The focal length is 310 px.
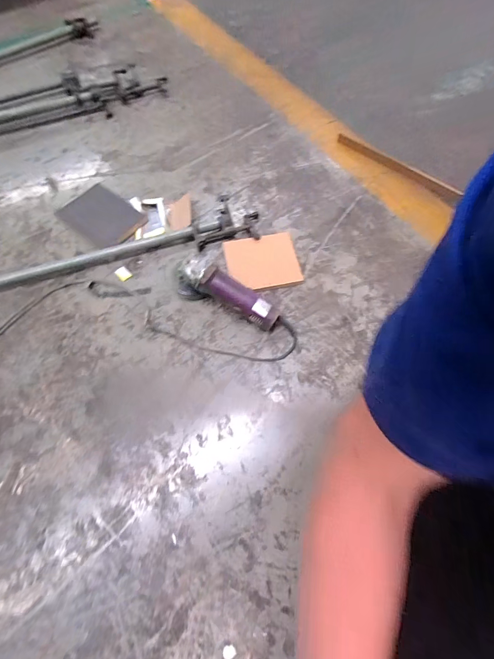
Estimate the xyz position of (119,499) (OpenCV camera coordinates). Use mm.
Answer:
(-248, 331, 621)

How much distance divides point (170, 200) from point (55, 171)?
16.03 inches

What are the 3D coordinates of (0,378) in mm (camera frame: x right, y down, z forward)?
(-551, 109, 715)

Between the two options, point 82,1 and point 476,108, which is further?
point 82,1

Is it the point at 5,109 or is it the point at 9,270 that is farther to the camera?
the point at 5,109

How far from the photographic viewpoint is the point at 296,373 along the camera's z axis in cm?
71.8

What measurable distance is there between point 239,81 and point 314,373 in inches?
45.03

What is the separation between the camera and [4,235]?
2.845 feet

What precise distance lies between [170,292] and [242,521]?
539 mm

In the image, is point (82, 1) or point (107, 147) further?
point (82, 1)

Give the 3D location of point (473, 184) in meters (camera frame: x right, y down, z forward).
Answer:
(0.129, -0.083, 0.172)

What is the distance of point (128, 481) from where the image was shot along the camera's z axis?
0.634m

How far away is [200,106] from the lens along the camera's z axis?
3.610ft

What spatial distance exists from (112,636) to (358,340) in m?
0.725

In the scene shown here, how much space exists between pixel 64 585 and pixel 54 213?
2.901 ft

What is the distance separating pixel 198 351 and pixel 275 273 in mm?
280

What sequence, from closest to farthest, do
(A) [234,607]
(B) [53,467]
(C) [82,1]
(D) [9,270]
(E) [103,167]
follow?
(A) [234,607] → (B) [53,467] → (D) [9,270] → (E) [103,167] → (C) [82,1]

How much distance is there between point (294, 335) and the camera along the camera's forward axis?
0.752 metres

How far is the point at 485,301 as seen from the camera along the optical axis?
14.1 centimetres

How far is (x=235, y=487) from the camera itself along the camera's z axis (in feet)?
2.052

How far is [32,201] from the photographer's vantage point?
2.990ft

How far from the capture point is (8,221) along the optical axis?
35.03 inches

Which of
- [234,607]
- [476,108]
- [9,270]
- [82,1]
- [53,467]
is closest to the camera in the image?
[234,607]
